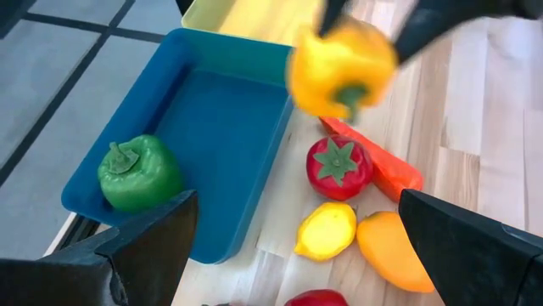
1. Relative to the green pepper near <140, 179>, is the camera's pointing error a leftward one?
no
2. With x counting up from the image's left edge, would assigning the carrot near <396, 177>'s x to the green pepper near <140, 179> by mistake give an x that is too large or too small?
too large
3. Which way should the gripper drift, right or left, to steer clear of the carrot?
left
